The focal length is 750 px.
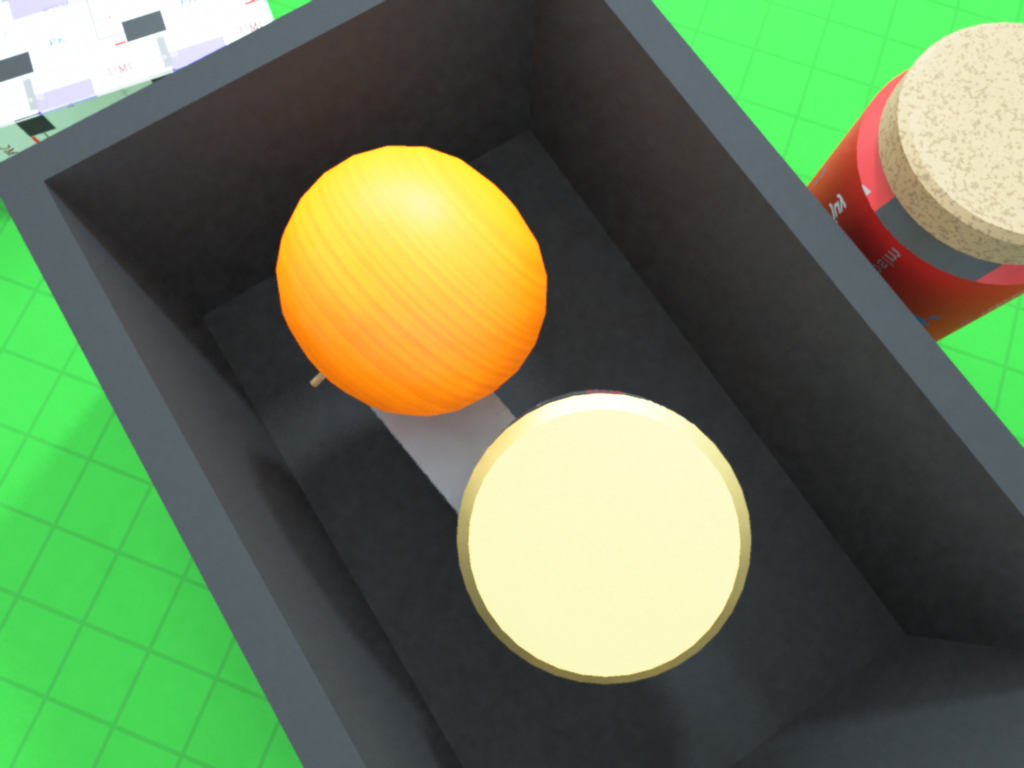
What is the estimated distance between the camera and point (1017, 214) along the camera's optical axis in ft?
0.636

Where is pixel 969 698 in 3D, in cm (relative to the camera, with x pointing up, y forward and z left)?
(-9.5, 22.5, -13.8)

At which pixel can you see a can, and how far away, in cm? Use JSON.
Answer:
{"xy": [603, 537], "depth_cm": 21.3}

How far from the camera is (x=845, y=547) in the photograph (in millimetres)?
304

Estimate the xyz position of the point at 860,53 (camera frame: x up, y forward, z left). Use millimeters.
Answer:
(165, 372, -174)

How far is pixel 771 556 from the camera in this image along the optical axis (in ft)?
1.008

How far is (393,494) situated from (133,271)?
0.130m

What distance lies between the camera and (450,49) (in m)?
0.274

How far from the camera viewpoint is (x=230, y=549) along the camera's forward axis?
0.193 meters

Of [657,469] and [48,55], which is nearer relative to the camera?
[657,469]

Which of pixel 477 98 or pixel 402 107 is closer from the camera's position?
pixel 402 107

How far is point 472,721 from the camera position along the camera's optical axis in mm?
291

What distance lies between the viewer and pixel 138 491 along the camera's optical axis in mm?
316

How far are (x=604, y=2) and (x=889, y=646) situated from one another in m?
0.264

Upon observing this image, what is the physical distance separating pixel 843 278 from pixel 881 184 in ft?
0.098

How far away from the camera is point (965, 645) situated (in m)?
0.259

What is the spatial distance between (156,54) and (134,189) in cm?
11.8

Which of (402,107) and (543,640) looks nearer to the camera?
(543,640)
